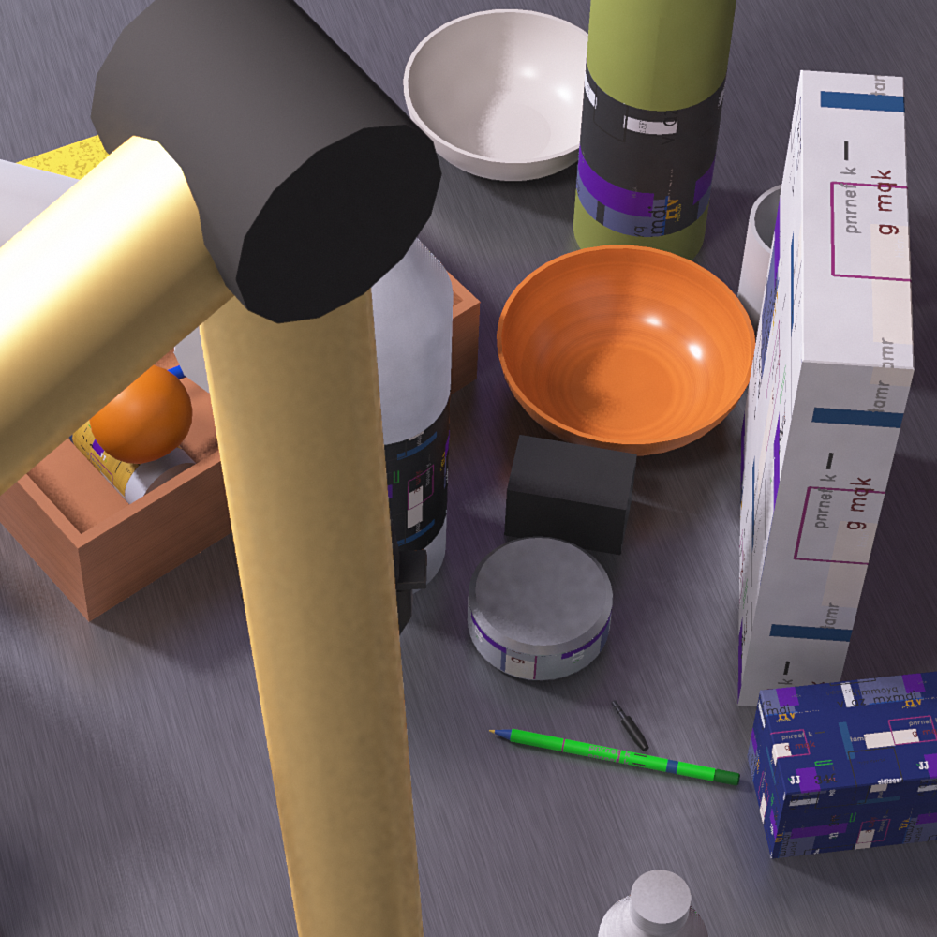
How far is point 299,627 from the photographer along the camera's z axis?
1.01 meters

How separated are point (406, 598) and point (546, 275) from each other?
16.58 inches

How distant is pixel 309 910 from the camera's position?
1.21m

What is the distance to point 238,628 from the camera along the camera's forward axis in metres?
1.66

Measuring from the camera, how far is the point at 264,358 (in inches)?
34.62

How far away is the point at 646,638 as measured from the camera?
1658mm

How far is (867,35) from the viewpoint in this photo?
1975 millimetres

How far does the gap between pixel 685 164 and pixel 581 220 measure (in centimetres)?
10.1

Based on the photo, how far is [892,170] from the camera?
1.46 metres

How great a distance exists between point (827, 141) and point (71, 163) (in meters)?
0.58

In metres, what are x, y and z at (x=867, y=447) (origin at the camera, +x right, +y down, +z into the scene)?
(0.205, -0.011, 1.429)

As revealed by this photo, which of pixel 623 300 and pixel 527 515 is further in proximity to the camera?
pixel 623 300

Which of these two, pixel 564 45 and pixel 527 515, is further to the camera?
pixel 564 45

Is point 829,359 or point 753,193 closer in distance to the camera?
point 829,359

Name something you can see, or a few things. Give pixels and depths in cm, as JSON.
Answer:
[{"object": "pen", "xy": [619, 756], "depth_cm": 160.0}, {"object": "block", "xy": [570, 494], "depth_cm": 166.3}]

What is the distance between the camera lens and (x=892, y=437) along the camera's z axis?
4.661 feet

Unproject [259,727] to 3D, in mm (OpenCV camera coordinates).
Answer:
(-121, 150, 1614)

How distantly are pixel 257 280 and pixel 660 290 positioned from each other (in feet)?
3.27
